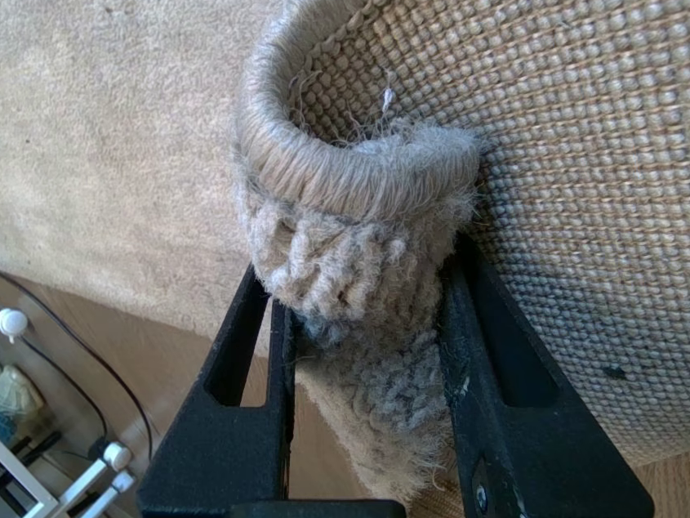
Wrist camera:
The z-distance from the camera to the spot at (172, 217) is 412 millimetres.
Between the spot at (60, 260) and the spot at (143, 23), the lens is nearest to the spot at (143, 23).
The spot at (171, 26) lies at roughly 290 millimetres from the camera.
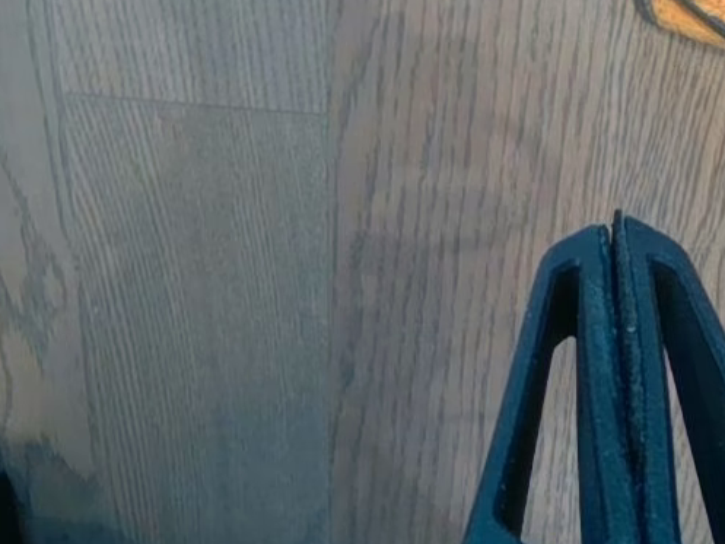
The z-distance from the camera to the spot at (377, 226) is 464 millimetres.
Between the spot at (489, 22) and the spot at (137, 436), the lens is nearest to the spot at (489, 22).
The spot at (174, 197) lies at roughly 485 millimetres from the camera.
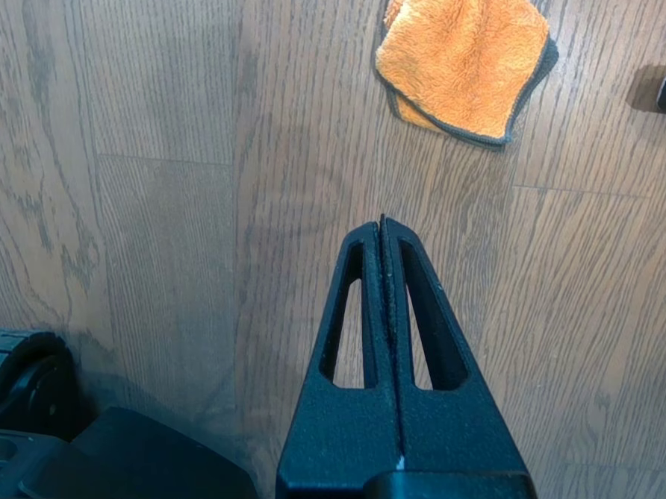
The z-distance from the camera to the spot at (140, 143) is 442 millimetres.
Between the spot at (510, 404) and the spot at (464, 51), the lens is nearest to the spot at (464, 51).
The spot at (72, 350) lies at roughly 527 millimetres from the camera.
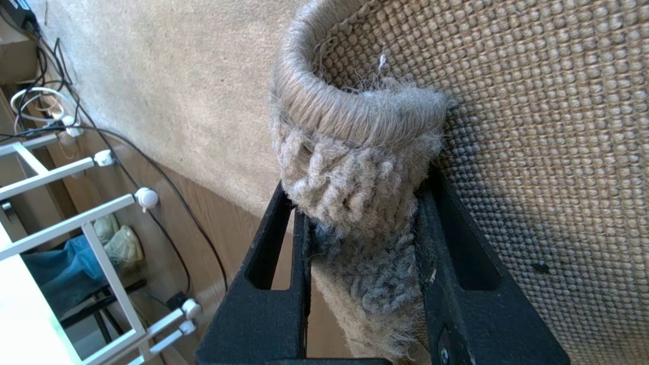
The z-distance from the camera to the spot at (160, 52) is 620 millimetres.
Between the spot at (25, 274) and the spot at (54, 134), the lens is nearest to the spot at (25, 274).
The spot at (229, 152) lies at roughly 585 millimetres from the camera.
